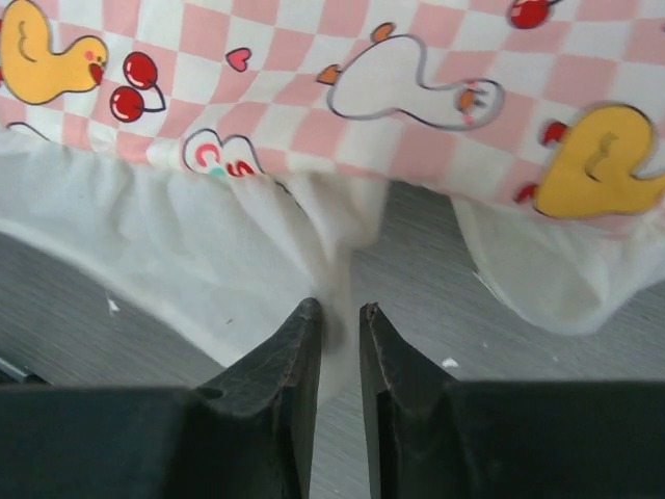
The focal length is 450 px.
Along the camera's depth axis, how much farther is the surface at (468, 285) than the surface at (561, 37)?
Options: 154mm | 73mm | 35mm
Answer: 154mm
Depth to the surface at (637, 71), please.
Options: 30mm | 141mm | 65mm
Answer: 141mm
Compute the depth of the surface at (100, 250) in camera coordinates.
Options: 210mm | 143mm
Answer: 210mm
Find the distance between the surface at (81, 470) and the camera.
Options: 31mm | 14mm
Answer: 31mm
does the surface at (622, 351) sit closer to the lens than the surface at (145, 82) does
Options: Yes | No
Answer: No
